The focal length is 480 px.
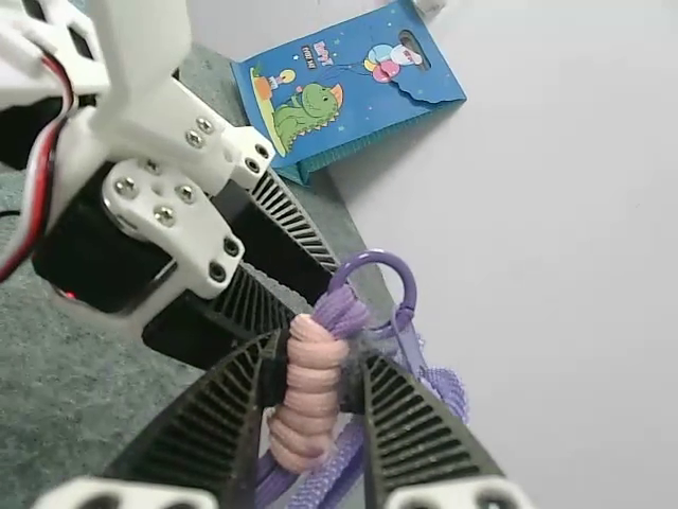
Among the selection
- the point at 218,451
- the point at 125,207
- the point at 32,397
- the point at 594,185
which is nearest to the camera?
the point at 218,451

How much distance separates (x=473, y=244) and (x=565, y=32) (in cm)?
25.7

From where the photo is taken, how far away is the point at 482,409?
1.803ft

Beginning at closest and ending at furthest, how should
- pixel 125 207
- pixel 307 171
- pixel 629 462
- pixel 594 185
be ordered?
1. pixel 125 207
2. pixel 629 462
3. pixel 594 185
4. pixel 307 171

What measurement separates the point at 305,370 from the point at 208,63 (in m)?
0.653

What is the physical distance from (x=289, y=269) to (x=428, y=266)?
0.413 metres

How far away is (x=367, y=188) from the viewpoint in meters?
0.685

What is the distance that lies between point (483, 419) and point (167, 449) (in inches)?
20.60

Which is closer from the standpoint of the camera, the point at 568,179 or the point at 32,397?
the point at 32,397

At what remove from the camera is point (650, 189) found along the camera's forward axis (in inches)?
18.46

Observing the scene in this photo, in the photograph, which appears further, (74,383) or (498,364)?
(498,364)

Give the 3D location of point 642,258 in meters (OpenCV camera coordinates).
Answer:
(0.285, 0.003, 0.467)

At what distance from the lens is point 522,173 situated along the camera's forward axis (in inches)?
21.59

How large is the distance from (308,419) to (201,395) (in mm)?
36

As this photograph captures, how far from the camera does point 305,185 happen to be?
649 millimetres

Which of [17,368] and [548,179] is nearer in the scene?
[17,368]

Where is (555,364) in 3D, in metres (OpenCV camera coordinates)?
(0.217, 0.115, 0.506)

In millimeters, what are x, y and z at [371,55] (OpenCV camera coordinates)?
(29, -267, 640)

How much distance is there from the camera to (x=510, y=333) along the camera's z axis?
0.539 meters

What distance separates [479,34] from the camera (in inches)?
23.66

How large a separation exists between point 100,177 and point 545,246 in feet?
1.598

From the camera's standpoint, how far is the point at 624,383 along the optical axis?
0.466 metres

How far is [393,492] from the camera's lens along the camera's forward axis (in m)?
0.074
